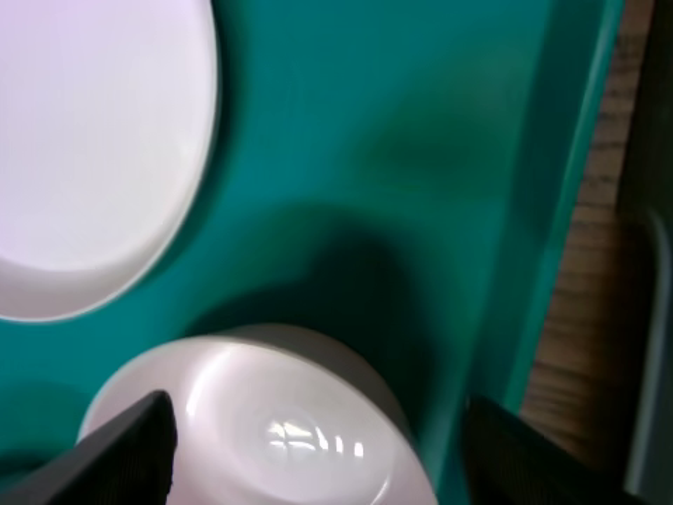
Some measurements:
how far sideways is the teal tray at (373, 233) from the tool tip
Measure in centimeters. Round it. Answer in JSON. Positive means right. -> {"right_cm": 2}
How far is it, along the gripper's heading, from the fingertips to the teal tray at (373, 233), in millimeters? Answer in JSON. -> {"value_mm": 78}
